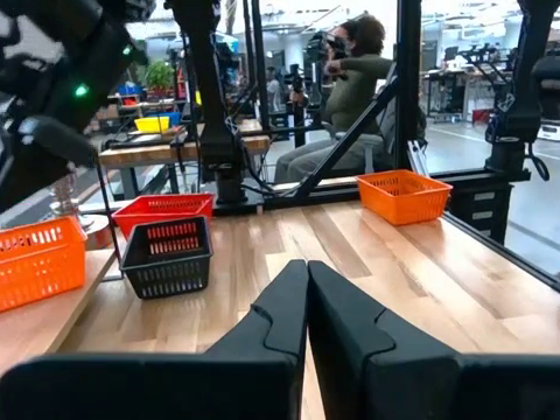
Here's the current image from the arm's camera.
Question: Work out how much farther pixel (113, 278) lies from the camera than pixel (71, 313) does. Tell me briefly.
Answer: Around 12.4 cm, I think.

Question: Please report the distance between the lens and pixel (158, 394). Tell me briefly.
Answer: Around 3.4 cm.

Question: Pixel (474, 205) vs pixel (181, 147): is the first one farther from the camera?
Answer: No

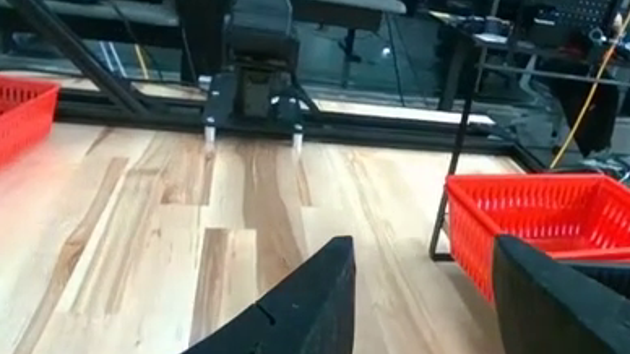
Question: Work out how much farther pixel (401, 275) lies from the camera than pixel (325, 343) does. Tell me briefly.
Answer: Around 37.0 cm, I think.

Question: Please report the distance between the lens and pixel (590, 5). Tell me briefly.
Answer: Around 214.5 cm.

Question: Pixel (416, 226) vs pixel (439, 286): is the first one farther from the camera?
Answer: Yes

